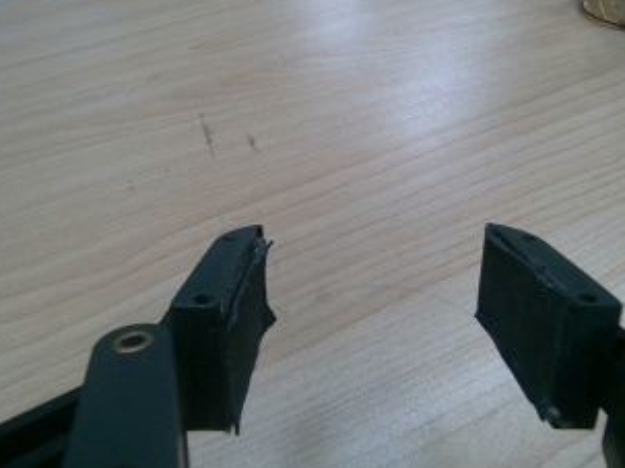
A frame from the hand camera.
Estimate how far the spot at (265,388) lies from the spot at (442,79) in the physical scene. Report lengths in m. 0.197 meters
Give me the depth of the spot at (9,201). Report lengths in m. 0.224 meters
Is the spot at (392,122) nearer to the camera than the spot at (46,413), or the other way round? the spot at (46,413)
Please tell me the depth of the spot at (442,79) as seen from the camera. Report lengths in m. 0.254 meters
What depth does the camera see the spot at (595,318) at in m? 0.069 meters
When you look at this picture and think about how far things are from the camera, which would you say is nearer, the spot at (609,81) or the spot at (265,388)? the spot at (265,388)
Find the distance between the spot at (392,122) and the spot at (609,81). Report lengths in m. 0.123 meters
